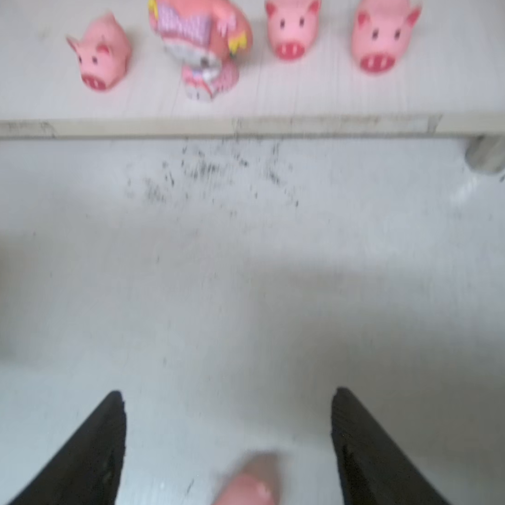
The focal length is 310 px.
Question: Am I right that the piglet located at (102, 48) is wider than 2 inches?
Answer: No.

Question: Could you tell me how far apart the rounded pink toy located at (387, 18) and the piglet located at (102, 48) really are?
Answer: Estimated: 7.2 inches.

Question: Can you tell how far the rounded pink toy located at (387, 18) is from the camera?
Answer: Roughly 7.0 inches from the viewpoint.

Question: Depth of the piglet located at (102, 48) from the viewer?
Answer: Roughly 8.5 inches.

